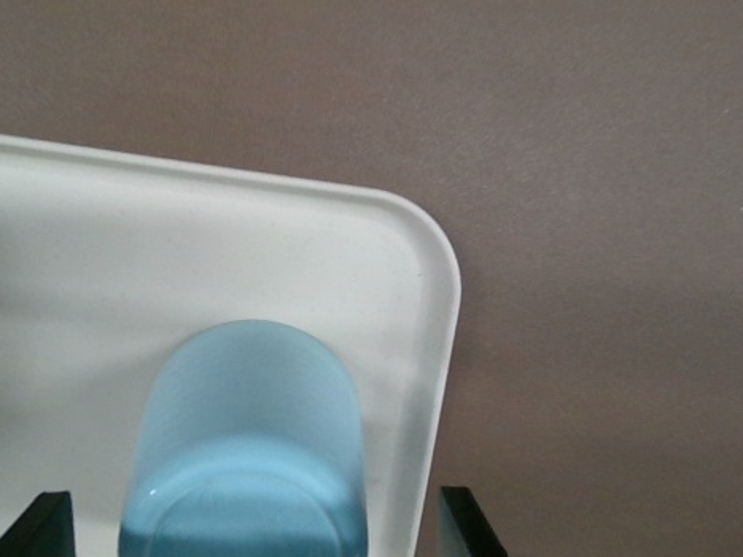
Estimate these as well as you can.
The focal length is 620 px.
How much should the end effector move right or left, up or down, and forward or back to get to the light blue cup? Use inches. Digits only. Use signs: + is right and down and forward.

0.0, -0.7, -1.3

